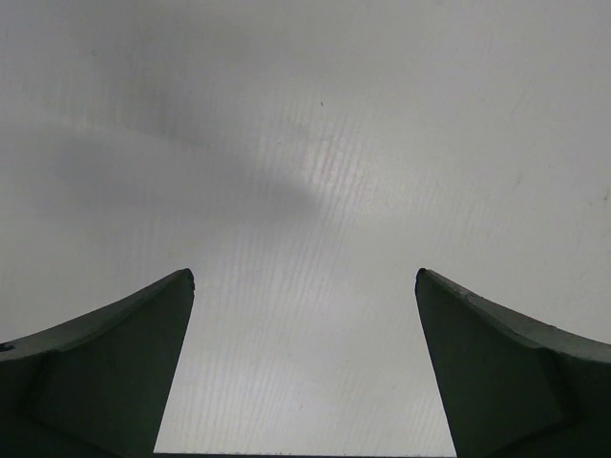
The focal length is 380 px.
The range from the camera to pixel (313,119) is 20 cm.
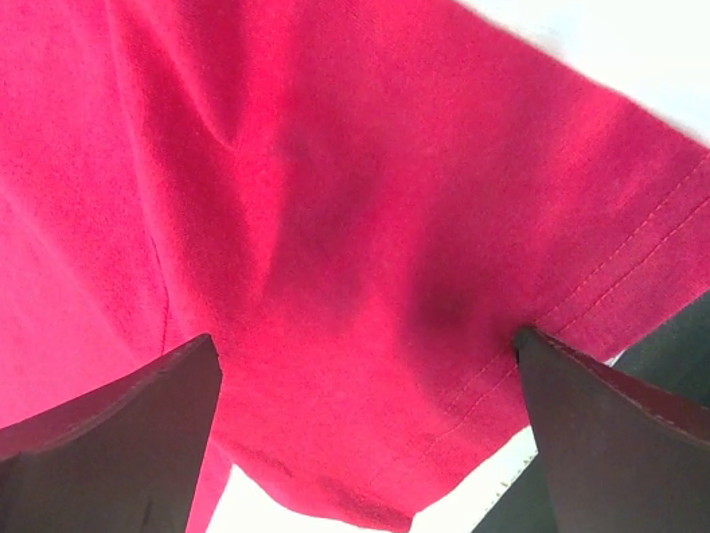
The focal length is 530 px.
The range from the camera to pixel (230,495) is 28 cm.
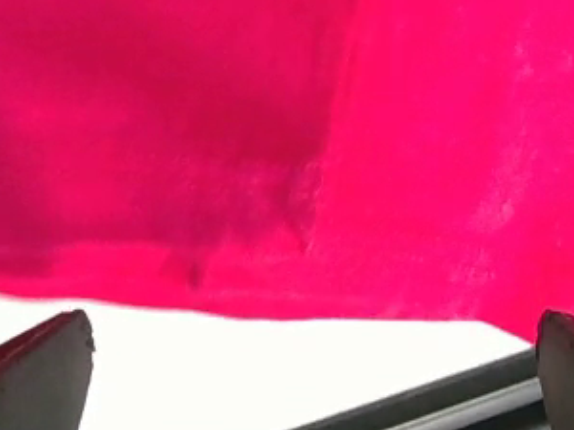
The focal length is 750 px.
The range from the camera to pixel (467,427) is 25 cm.
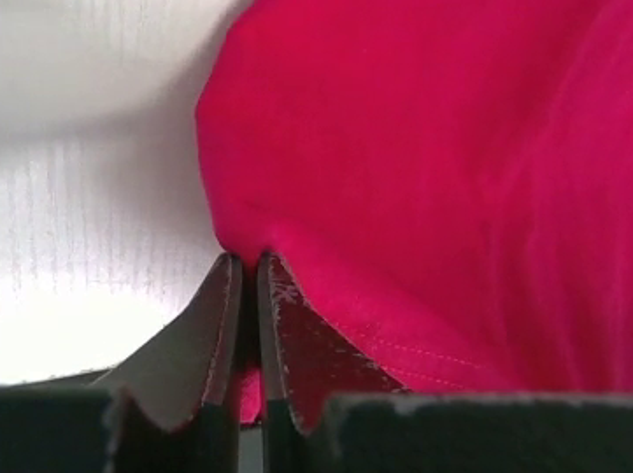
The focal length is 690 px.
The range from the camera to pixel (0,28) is 15 cm.
